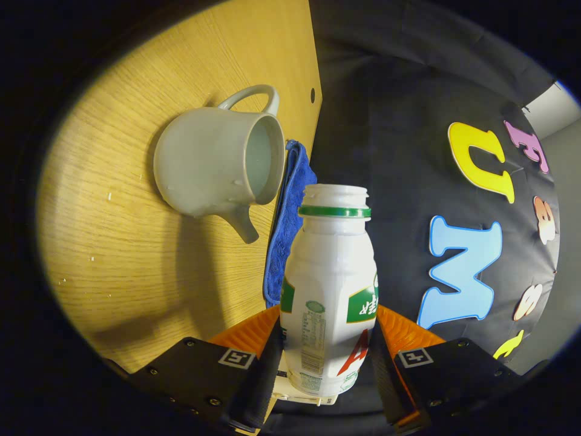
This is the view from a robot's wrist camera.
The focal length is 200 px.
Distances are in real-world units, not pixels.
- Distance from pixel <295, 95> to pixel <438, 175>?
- approx. 457 millimetres
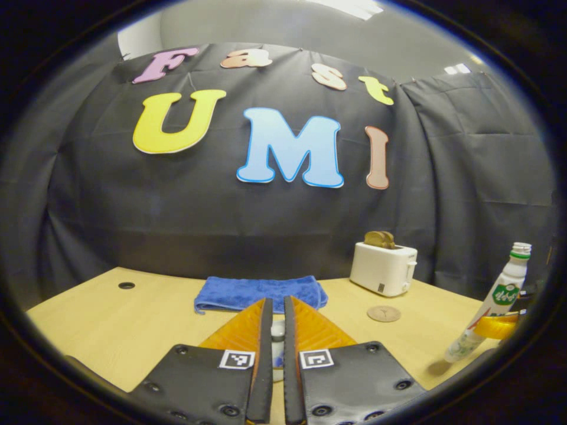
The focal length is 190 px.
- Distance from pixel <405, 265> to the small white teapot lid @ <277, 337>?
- approx. 584 millimetres
